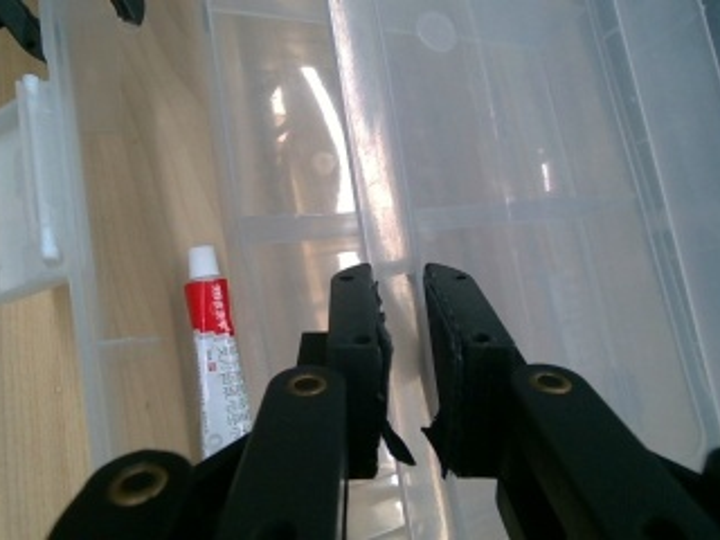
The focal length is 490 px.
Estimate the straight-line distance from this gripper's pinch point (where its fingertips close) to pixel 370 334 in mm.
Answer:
30

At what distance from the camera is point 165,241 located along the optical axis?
0.845 feet

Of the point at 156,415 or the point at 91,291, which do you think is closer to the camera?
the point at 91,291

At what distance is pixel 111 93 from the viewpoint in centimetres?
26.2

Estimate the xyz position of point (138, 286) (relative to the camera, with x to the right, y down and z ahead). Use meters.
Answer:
(-0.113, 0.009, 0.248)

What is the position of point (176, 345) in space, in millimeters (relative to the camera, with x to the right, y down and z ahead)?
(-94, 39, 249)

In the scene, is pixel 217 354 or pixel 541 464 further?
pixel 217 354

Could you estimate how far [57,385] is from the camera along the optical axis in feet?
0.736

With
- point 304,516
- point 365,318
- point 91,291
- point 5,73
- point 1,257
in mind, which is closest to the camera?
point 304,516

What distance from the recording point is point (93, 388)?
0.479ft

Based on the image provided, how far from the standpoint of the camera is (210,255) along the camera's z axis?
0.806ft

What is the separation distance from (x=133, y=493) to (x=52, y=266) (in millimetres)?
128

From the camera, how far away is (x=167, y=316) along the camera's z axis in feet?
0.821

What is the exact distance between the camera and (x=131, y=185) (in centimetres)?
25.7

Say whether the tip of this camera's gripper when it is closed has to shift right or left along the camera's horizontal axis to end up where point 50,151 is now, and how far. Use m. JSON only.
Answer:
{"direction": "left", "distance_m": 0.106}

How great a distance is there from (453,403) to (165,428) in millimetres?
201

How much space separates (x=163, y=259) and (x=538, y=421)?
9.10 inches

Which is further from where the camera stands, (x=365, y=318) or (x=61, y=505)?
(x=61, y=505)

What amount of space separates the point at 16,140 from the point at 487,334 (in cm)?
18.6

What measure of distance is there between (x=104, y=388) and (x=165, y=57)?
0.681ft

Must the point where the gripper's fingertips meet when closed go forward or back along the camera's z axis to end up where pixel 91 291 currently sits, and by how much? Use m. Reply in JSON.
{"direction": "forward", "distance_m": 0.042}

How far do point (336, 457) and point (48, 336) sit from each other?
0.728 ft

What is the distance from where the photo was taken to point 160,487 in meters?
0.056

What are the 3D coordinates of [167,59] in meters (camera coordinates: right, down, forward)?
(-0.111, -0.121, 0.279)

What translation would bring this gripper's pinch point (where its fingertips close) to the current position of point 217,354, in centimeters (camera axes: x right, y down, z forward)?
(-7.7, 3.4, 12.4)

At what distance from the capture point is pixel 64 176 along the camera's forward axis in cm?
15.2

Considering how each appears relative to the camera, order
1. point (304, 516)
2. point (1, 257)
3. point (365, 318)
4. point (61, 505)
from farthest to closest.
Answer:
point (61, 505), point (1, 257), point (365, 318), point (304, 516)
